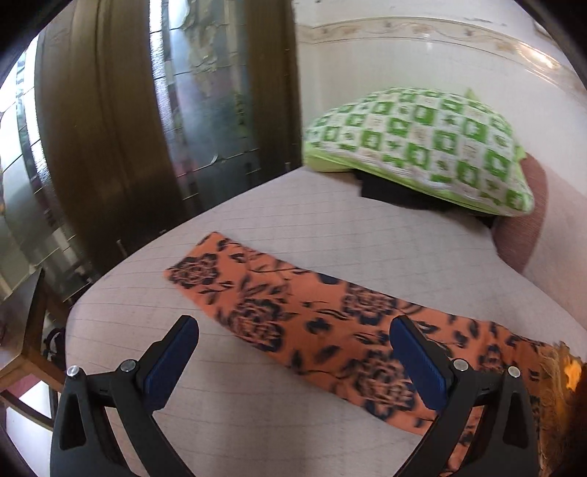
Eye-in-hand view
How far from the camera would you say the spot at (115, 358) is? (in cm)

20.2 centimeters

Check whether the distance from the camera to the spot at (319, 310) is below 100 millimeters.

no

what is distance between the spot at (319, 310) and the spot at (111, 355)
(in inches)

11.0 inches

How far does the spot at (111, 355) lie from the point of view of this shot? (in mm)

204 millimeters

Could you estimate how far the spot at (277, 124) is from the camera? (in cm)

87.2 centimeters

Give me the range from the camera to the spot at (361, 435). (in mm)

150 millimeters

